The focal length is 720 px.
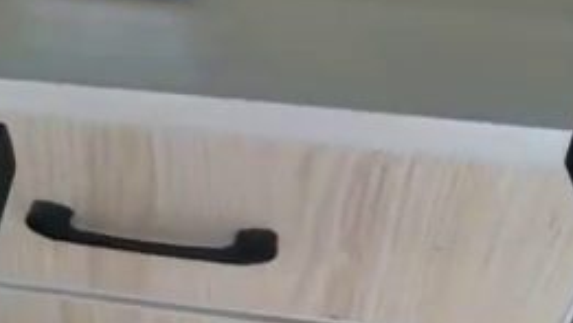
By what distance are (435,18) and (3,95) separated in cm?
22.2

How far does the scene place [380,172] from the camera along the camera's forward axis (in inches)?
13.29

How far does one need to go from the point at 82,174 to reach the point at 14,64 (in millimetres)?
62

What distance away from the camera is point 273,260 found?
1.265 feet

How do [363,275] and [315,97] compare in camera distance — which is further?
[363,275]

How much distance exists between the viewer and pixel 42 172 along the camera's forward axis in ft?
1.157

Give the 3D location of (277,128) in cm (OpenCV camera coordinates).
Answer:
(-0.4, -1.4, 32.1)

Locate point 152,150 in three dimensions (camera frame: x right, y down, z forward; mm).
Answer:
(-63, -4, 338)

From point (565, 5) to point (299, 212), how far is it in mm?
190

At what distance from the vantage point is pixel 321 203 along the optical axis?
353mm

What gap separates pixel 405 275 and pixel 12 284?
0.228m

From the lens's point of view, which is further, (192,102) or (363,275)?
(363,275)

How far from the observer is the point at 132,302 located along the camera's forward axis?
0.423m

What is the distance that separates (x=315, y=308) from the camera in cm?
41.3

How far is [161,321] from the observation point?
433 mm

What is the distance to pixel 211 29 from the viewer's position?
0.365 m

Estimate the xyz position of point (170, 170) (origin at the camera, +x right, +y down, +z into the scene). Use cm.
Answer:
(-5.6, 0.5, 34.5)

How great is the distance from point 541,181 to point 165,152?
6.84 inches

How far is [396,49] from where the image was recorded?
0.365 m

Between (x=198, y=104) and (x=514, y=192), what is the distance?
152mm
